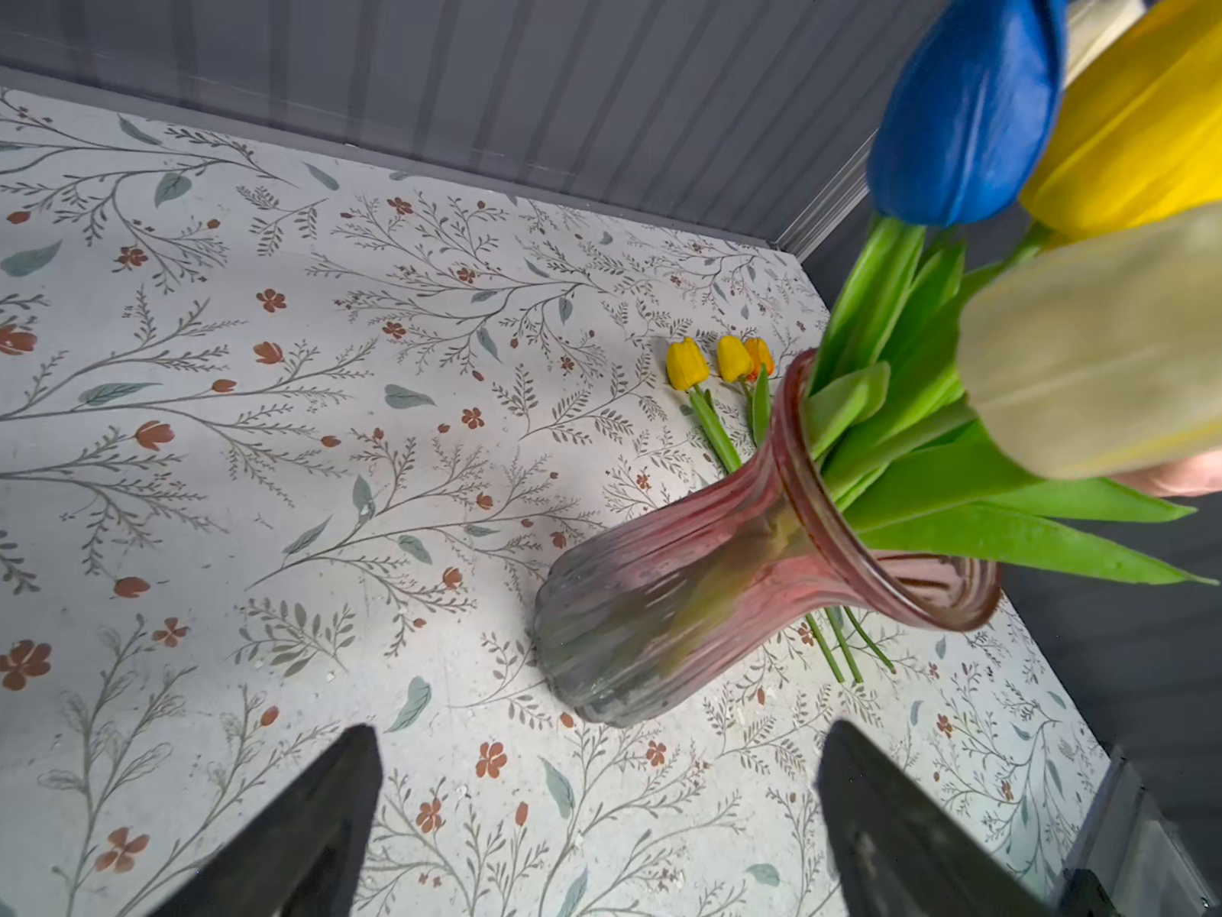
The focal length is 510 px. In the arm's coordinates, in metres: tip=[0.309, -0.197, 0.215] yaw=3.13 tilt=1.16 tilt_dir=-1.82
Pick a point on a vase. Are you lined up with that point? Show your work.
Vase: at (671, 594)
Spot straight below the gripper: (395, 815)
Offset right in the image ≈ 0.080 m
Offset up in the image ≈ 0.072 m
Image right, in the arm's axes = (cos(yaw), sin(yaw)) = (cos(3.13), sin(3.13)) = (-1.000, 0.012)
Image up, in the arm's axes = (-sin(yaw), cos(yaw)) = (-0.012, -1.000)
Move = offset right · image right + offset up · image up = 0.080 · (-1.000, 0.012) + 0.072 · (-0.012, -1.000) = (-0.081, -0.071) m
Goal = tip + move = (0.309, -0.197) + (-0.081, -0.071) = (0.228, -0.268) m
Distance to move = √((-0.081)² + (-0.071)²) = 0.108 m
Lined up (within 0.02 m)? 0.108 ≥ 0.02, so no
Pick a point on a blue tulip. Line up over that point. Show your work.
Blue tulip: at (961, 138)
Spot straight below the gripper: (395, 815)
Offset right in the image ≈ 0.036 m
Offset up in the image ≈ 0.091 m
Image right, in the arm's axes = (cos(yaw), sin(yaw)) = (cos(3.13), sin(3.13)) = (-1.000, 0.012)
Image up, in the arm's axes = (-sin(yaw), cos(yaw)) = (-0.012, -1.000)
Move = offset right · image right + offset up · image up = 0.036 · (-1.000, 0.012) + 0.091 · (-0.012, -1.000) = (-0.037, -0.091) m
Goal = tip + move = (0.309, -0.197) + (-0.037, -0.091) = (0.272, -0.288) m
Distance to move = √((-0.037)² + (-0.091)²) = 0.098 m
Lined up before moving (within 0.02 m)? 0.098 ≥ 0.02, so no
